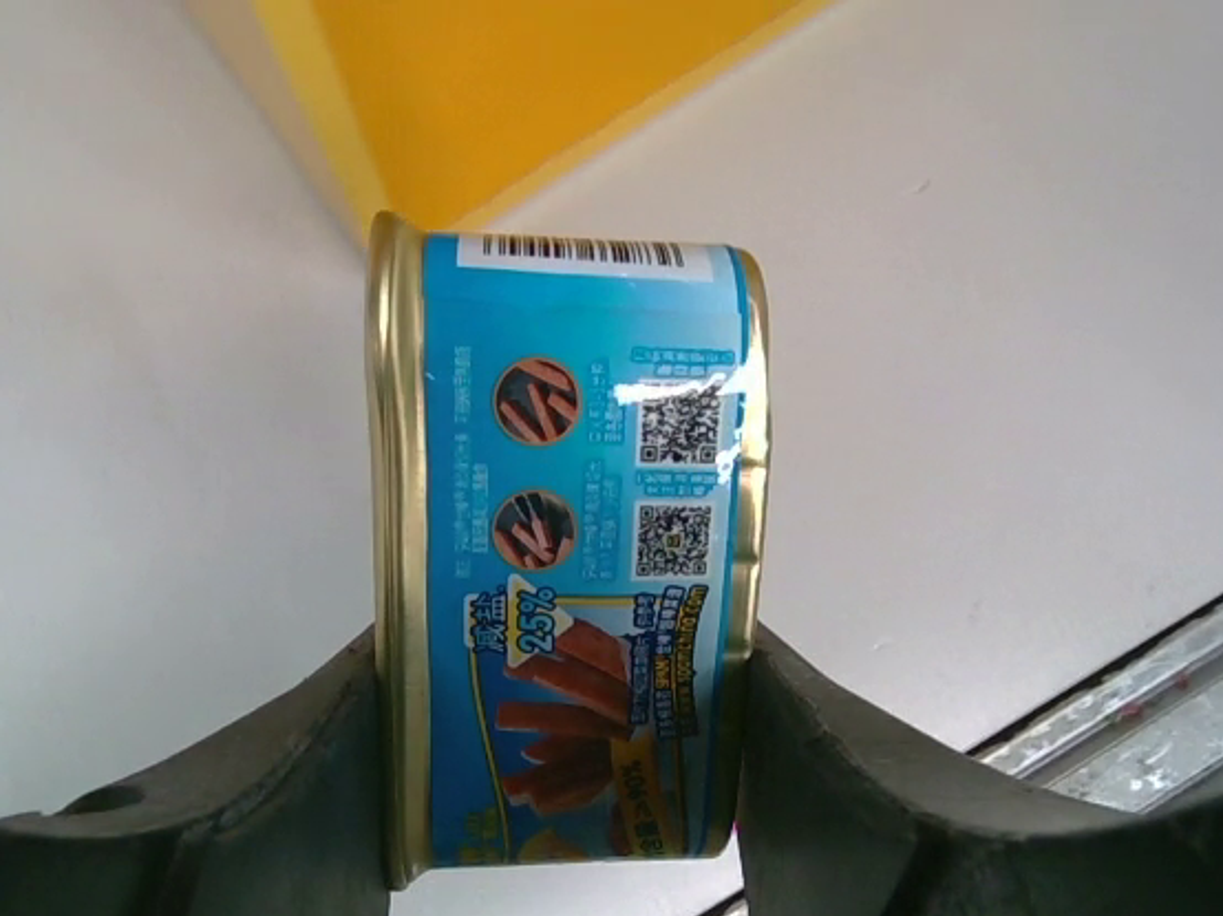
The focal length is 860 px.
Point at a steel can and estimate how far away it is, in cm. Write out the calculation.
Pixel: (570, 407)
Opposite edges: (564, 239), (579, 859)
Apparent size = √((579 - 564)² + (859 - 239)²) = 620 px
True size ≈ 8.3 cm
Depth = focal length · true size / apparent size = 860 · 8.3 / 620 = 11.5 cm
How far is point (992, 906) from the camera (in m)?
0.053
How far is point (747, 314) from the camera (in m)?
0.108
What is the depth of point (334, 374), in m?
0.302
